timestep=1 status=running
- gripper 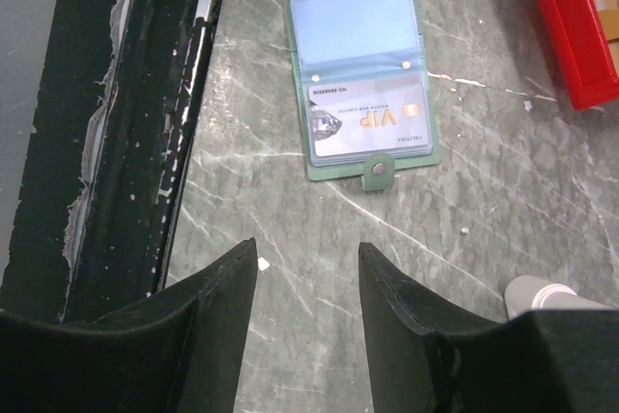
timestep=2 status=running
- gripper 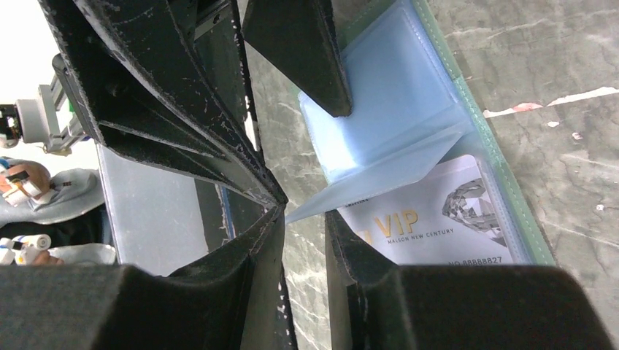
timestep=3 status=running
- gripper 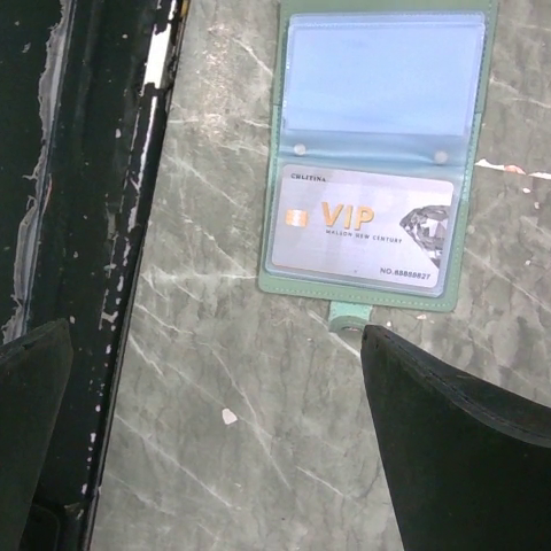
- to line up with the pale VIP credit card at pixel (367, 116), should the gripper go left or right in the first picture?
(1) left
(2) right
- (2) right
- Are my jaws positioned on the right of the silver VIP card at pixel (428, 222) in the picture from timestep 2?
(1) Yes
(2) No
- (2) No
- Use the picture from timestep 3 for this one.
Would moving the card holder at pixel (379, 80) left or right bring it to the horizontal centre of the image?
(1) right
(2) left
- (2) left
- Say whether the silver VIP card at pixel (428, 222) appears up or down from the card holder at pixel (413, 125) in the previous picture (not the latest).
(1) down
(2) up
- (1) down
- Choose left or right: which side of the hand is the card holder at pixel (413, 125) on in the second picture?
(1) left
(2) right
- (2) right
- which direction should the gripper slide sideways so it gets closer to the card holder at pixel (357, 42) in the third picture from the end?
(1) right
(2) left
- (1) right
